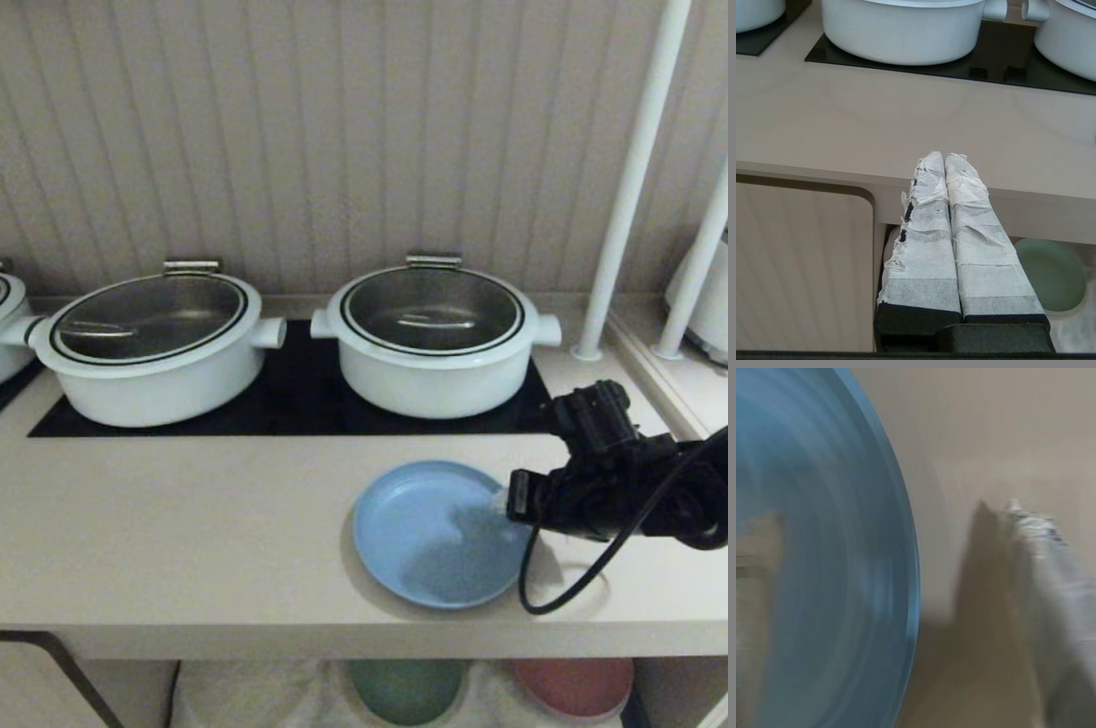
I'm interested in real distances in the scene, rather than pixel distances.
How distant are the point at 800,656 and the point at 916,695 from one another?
4.0cm

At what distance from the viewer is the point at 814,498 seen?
5.74 inches

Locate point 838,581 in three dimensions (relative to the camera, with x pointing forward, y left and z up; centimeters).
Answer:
(14.6, 2.5, -1.1)

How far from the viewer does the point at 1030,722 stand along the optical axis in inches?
5.76

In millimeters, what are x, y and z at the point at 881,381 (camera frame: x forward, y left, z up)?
(143, 11, 51)

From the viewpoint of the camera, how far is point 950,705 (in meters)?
0.152

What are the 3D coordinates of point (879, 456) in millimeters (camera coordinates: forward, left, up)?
(140, 11, 28)

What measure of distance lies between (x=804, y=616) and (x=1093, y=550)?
0.297ft

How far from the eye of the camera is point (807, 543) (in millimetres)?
148

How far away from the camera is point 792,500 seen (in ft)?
0.486

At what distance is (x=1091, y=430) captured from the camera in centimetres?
13.4

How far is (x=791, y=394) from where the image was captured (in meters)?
0.142

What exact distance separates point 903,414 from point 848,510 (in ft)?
0.113

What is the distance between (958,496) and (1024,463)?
21mm

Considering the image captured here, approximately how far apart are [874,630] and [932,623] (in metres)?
0.019

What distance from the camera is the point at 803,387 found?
140mm

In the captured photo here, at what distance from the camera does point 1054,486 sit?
137 mm

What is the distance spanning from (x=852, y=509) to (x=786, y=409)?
0.130 ft
